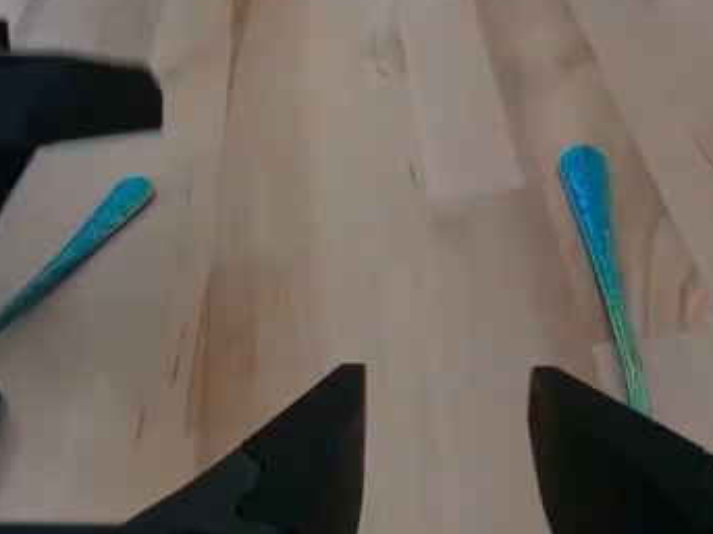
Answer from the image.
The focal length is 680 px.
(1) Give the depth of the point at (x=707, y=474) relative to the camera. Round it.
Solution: About 3 inches
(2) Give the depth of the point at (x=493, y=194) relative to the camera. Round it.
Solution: About 11 inches
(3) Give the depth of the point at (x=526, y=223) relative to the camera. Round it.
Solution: About 11 inches
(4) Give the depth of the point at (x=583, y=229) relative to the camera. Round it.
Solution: About 10 inches
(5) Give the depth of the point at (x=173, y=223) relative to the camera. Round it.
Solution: About 12 inches
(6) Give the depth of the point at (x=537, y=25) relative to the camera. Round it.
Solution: About 14 inches
